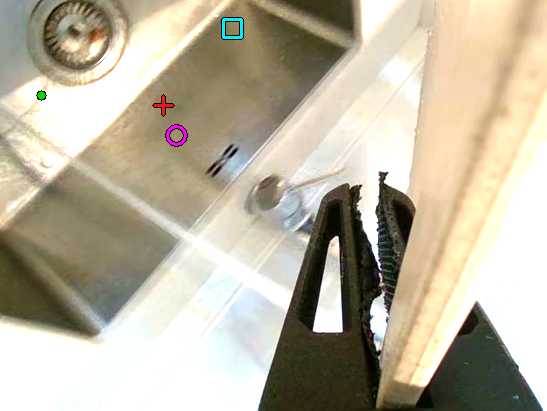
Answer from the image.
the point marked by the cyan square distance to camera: 62.8 centimetres
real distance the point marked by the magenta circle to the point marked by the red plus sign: 4.8 centimetres
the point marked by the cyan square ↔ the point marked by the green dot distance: 25.9 centimetres
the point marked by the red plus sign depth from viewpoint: 59.4 centimetres
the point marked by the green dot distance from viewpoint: 52.0 centimetres
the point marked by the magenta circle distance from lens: 57.8 centimetres
